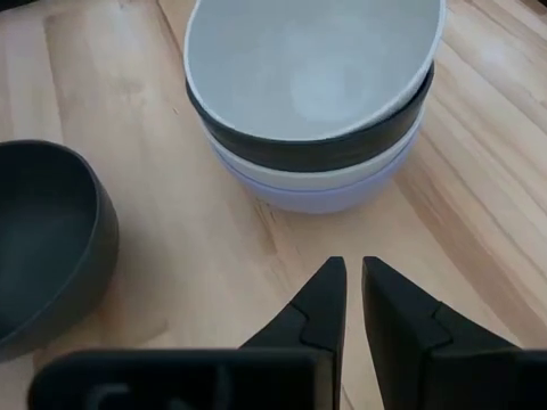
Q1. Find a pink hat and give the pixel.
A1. Not in frame

